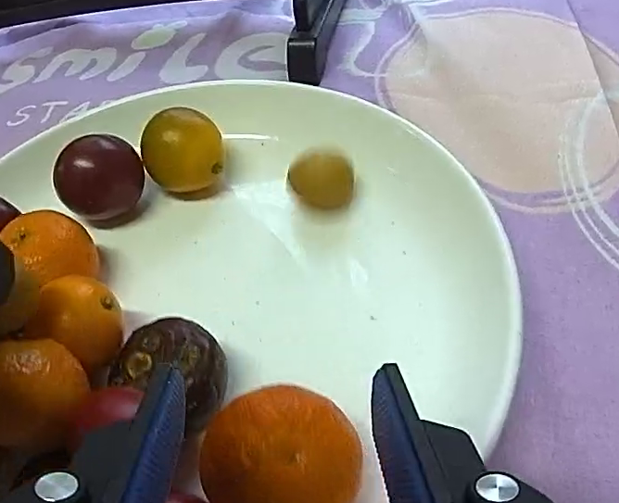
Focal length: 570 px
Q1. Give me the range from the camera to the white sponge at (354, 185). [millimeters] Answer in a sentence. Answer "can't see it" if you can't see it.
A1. can't see it

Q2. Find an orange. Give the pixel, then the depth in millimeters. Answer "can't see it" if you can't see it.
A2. (281, 476), 134mm

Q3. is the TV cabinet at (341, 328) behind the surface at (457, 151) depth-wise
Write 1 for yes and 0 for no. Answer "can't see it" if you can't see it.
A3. can't see it

